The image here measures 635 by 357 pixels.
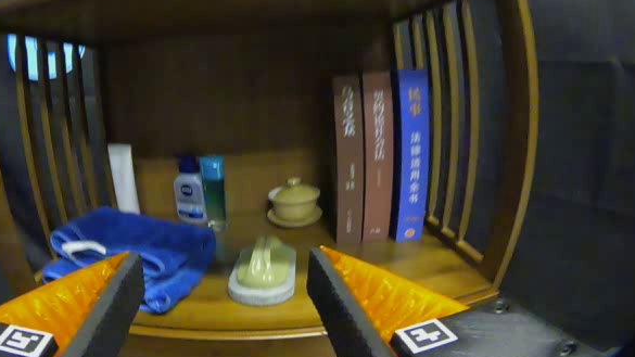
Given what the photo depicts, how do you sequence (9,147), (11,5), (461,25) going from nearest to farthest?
1. (11,5)
2. (461,25)
3. (9,147)

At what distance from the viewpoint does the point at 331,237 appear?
54.2 centimetres

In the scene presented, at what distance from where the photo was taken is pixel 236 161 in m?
0.614

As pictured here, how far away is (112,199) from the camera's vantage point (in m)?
0.530

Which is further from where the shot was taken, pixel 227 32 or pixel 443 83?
pixel 227 32

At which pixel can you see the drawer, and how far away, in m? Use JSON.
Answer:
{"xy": [233, 356], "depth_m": 0.312}

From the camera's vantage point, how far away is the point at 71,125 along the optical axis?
414 mm

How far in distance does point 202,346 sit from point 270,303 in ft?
0.302

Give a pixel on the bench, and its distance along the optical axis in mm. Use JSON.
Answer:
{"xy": [391, 258], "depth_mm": 465}

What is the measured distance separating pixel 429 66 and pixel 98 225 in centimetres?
51.0

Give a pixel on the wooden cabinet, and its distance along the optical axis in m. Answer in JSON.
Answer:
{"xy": [246, 140], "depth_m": 0.605}

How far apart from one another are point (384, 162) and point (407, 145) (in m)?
0.041

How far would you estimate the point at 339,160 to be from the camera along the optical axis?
469 mm

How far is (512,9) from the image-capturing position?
0.267 meters

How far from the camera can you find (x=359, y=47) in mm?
583

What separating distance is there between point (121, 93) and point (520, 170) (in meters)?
0.621

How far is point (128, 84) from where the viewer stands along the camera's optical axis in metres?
0.541

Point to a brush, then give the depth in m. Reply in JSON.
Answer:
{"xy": [264, 268], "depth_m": 0.377}

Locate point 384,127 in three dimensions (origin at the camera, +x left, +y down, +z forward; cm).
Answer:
(-9.1, -7.3, 46.4)

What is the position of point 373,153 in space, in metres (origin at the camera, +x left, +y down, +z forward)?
(-0.076, -0.036, 0.473)

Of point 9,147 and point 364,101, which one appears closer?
point 364,101

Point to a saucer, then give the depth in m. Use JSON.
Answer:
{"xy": [294, 220], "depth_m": 0.564}
